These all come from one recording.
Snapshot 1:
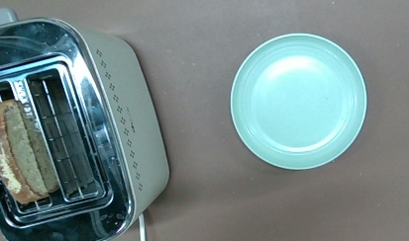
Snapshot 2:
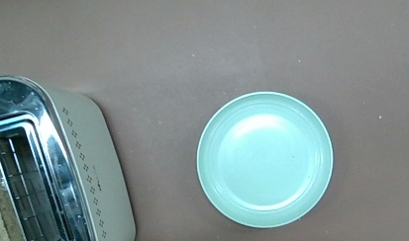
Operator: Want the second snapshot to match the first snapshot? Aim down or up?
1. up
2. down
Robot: 2.
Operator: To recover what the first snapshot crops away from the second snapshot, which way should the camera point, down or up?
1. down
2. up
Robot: 2.
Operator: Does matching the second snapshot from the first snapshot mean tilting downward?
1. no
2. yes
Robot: 1.
